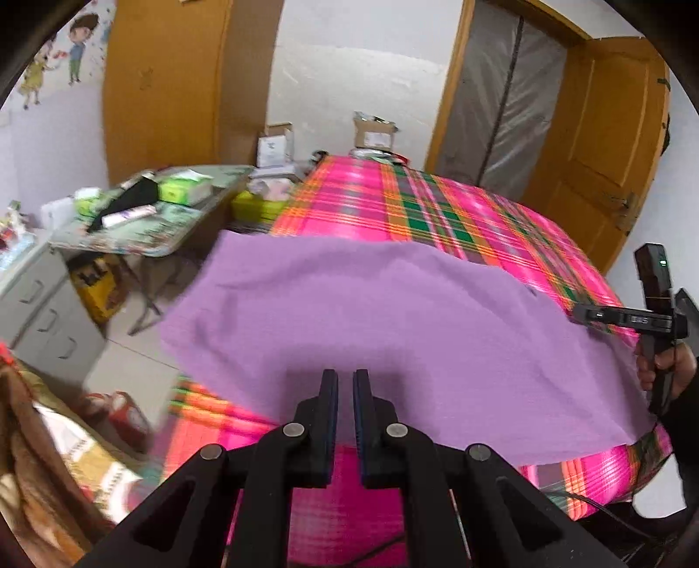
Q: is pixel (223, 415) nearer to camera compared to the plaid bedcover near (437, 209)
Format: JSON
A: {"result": true}
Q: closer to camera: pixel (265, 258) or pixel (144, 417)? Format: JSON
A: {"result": "pixel (265, 258)"}
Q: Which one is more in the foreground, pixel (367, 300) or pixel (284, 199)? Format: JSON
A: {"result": "pixel (367, 300)"}
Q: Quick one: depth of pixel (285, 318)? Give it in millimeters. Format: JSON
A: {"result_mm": 190}
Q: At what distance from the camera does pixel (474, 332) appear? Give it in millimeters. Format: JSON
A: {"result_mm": 208}
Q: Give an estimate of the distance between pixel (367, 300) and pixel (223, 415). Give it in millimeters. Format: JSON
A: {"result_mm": 136}
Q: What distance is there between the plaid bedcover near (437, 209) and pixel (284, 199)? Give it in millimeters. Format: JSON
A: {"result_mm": 987}
